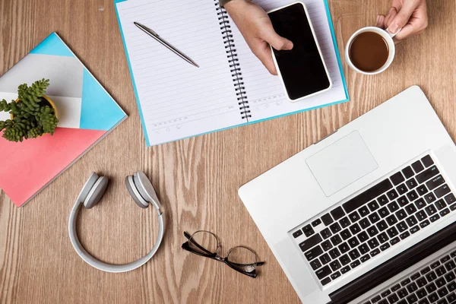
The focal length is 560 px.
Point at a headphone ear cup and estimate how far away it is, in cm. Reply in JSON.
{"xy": [96, 192], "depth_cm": 94.9}
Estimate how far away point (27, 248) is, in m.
0.992
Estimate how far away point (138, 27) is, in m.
0.979
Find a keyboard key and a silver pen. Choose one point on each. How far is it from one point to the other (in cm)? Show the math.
Keyboard key: pixel (367, 195), depth ≈ 93.1 cm
Silver pen: pixel (165, 43), depth ≈ 97.2 cm
Difference in the image plane ≈ 43.2 cm
Depth difference = 97.2 - 93.1 = 4.1 cm
Straight-line distance = √(difference in the image plane² + depth difference²) = √(43.2² + 4.1²) = 43.4 cm
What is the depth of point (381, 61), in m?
0.925
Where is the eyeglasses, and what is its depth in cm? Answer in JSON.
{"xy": [232, 257], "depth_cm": 96.6}
